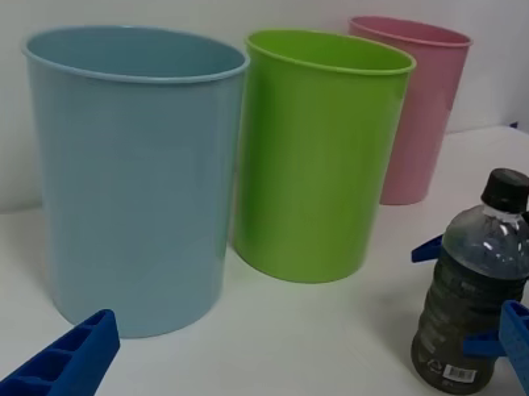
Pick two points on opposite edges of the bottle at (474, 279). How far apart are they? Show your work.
Actual size ≈ 5.8 cm
Endpoints: (435, 267), (521, 295)
Size in pixels = √((521 − 435)² + (295 − 267)²) = 90 px
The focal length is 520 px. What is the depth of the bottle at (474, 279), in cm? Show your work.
Distance = focal length × actual size ÷ size in pixels = 520 × 5.8 ÷ 90 = 33.5 cm
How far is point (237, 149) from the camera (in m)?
0.428
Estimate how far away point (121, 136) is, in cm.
32.3
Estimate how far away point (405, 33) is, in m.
0.687
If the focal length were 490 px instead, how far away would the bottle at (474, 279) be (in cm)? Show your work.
Distance = focal length × actual size ÷ size in pixels = 490 × 5.8 ÷ 90 = 31.6 cm
